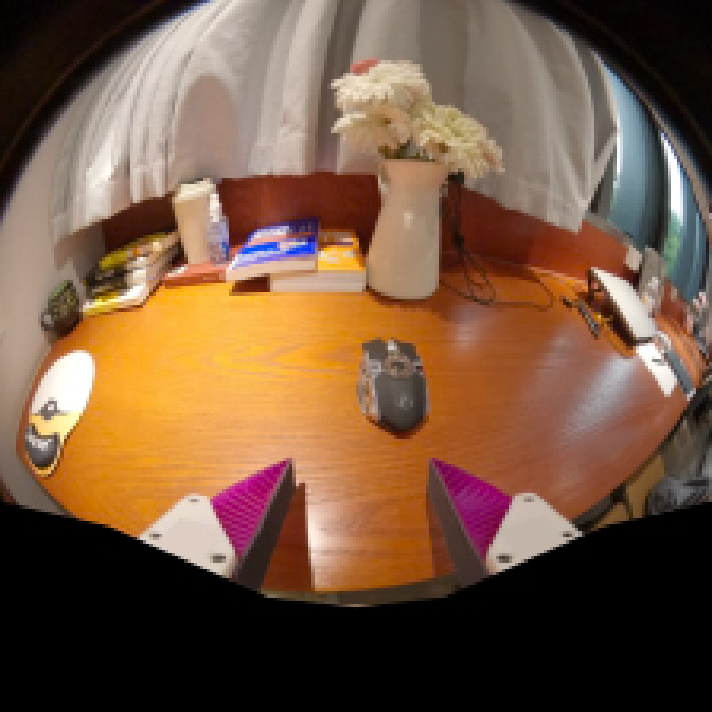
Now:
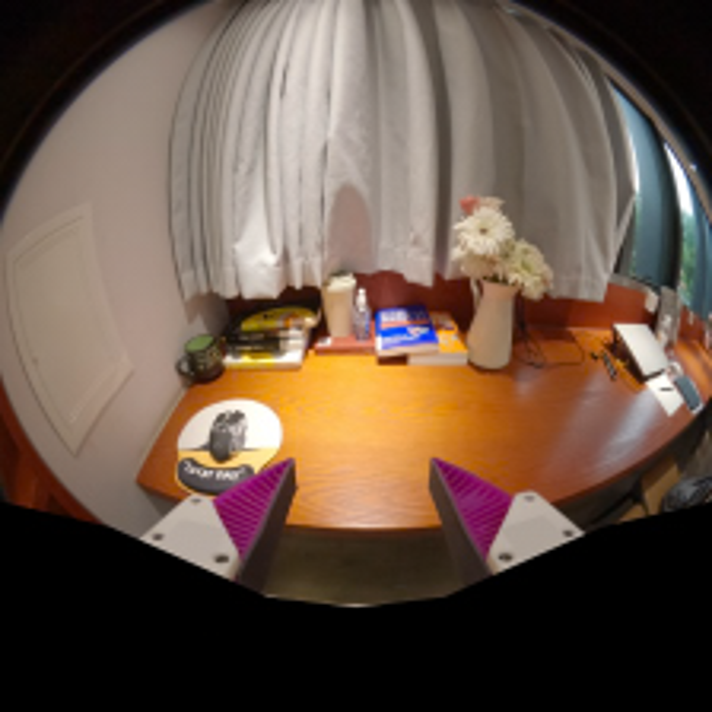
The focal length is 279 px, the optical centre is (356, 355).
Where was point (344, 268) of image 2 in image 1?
[203, 174]
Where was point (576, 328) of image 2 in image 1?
[541, 269]
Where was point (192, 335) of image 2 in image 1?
[58, 282]
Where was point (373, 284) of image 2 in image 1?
[248, 195]
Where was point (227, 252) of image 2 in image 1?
[79, 181]
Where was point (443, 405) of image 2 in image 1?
[304, 351]
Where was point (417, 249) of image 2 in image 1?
[286, 128]
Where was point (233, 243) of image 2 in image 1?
[85, 169]
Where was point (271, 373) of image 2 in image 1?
[114, 315]
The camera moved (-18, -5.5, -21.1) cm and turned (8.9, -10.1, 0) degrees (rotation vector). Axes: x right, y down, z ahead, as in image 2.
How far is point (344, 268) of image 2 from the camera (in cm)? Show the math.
Same point in image 1: (203, 174)
Lens distortion: too large to triangulate
Depth by eye ≈ 67.4 cm
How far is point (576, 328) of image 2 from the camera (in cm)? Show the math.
Same point in image 1: (541, 269)
Lens distortion: too large to triangulate
Depth by eye ≈ 79.1 cm
